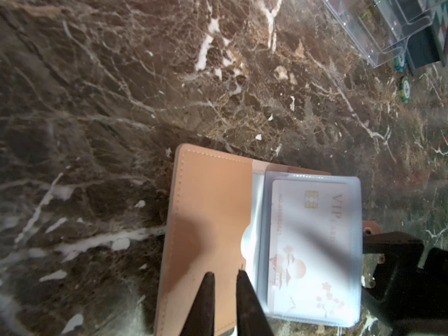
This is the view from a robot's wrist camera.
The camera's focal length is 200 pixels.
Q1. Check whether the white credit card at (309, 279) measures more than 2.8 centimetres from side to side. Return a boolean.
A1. true

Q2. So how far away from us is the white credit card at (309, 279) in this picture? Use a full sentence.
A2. From where the picture was taken, the white credit card at (309, 279) is about 13.6 centimetres away.

